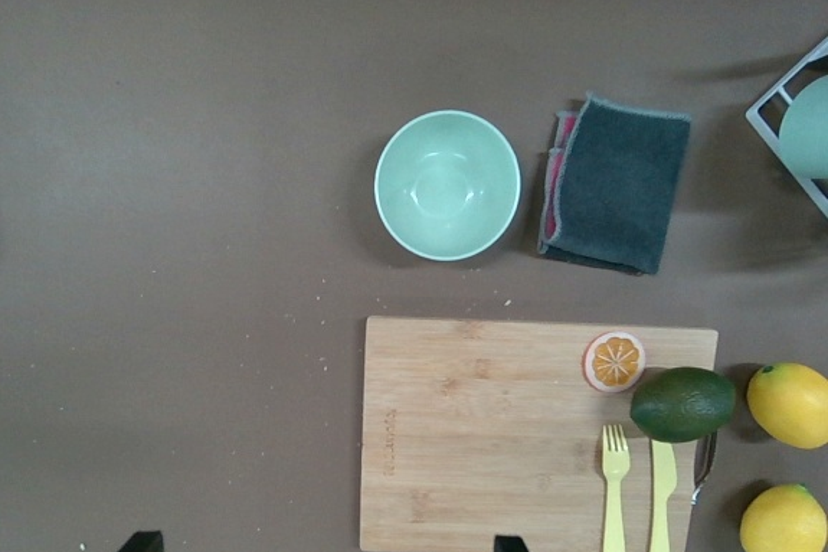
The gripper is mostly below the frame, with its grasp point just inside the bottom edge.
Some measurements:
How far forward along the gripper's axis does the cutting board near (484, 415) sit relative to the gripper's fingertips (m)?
About 0.366 m.
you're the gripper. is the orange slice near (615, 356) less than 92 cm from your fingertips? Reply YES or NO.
YES
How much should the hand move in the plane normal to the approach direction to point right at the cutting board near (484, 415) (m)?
Shift 0.123 m right and 0.050 m down.
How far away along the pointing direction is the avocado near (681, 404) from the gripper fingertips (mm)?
Roughly 300 mm ahead of the tips.
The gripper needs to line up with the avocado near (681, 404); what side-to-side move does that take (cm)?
Estimate: 27.6 cm right.
